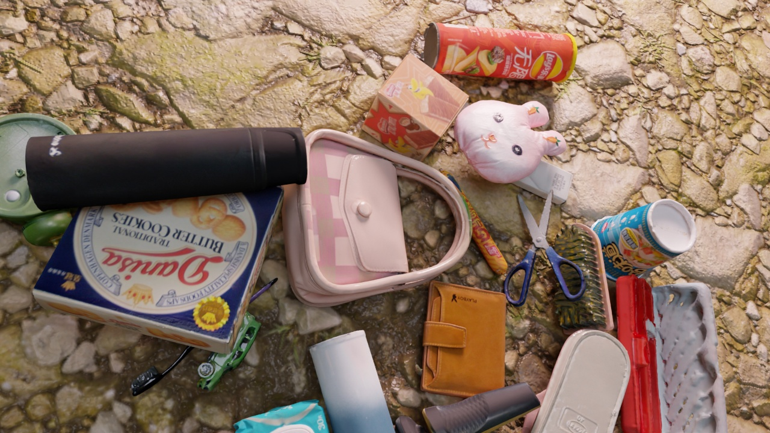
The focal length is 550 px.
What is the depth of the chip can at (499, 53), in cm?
79.1
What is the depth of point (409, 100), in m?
0.67
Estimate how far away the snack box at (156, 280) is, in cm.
55.6
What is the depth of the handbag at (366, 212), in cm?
66.2
